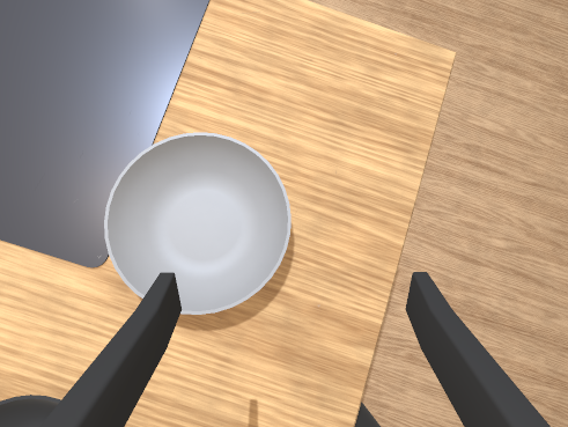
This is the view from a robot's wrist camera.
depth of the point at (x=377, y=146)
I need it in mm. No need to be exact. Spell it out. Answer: three hundred ninety-seven millimetres
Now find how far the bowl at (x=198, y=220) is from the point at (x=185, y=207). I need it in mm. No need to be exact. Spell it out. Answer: nineteen millimetres
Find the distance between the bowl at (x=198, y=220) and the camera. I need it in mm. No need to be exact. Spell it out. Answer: three hundred sixty-six millimetres
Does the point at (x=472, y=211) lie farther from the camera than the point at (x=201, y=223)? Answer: yes
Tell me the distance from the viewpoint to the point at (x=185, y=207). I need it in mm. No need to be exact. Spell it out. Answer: three hundred sixty-seven millimetres
